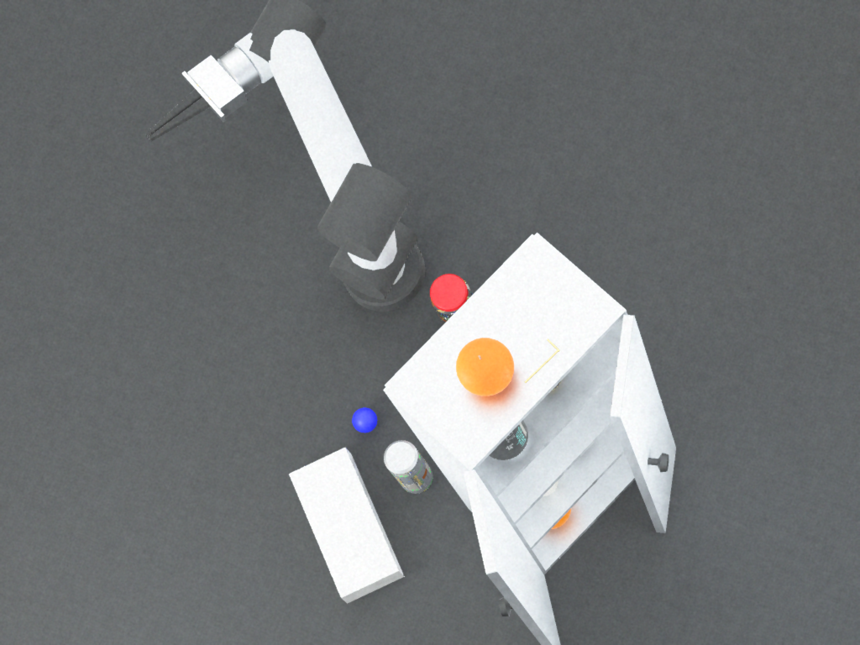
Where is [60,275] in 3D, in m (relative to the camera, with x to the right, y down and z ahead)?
(-0.622, -0.080, 3.798)

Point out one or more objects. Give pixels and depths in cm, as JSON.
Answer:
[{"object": "ball", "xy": [364, 420], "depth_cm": 357.6}]

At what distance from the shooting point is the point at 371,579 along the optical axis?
3486 mm

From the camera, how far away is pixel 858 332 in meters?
3.513

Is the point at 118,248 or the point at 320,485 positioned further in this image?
the point at 118,248

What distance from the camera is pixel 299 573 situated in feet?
11.674

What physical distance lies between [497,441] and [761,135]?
99.9cm

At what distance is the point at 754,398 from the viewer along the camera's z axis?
138.21 inches

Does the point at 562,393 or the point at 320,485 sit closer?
the point at 562,393

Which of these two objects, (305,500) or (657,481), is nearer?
(657,481)

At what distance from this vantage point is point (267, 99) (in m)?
3.829

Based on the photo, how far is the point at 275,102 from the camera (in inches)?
150.60

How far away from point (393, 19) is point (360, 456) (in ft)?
2.510

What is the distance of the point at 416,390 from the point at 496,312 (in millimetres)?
147

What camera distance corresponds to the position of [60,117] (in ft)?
12.770

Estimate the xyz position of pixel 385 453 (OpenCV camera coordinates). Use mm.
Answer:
(-67, 200, 3454)

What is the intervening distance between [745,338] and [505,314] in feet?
2.409

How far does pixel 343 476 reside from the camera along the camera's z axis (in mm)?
3547
